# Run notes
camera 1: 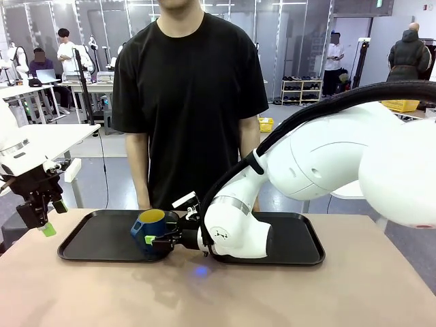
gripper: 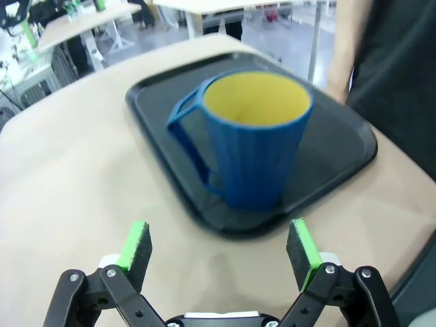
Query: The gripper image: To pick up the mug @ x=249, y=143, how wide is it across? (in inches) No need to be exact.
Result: 4 in wide.
